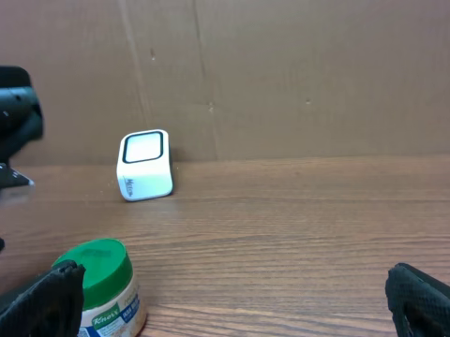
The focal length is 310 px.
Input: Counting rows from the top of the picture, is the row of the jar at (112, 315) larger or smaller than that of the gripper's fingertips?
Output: Larger.
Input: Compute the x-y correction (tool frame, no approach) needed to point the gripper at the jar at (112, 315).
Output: Left: 11.1 cm, down: 15.0 cm.
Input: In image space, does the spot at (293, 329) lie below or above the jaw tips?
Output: Below.
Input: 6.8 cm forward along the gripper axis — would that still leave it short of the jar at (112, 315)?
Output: Yes.
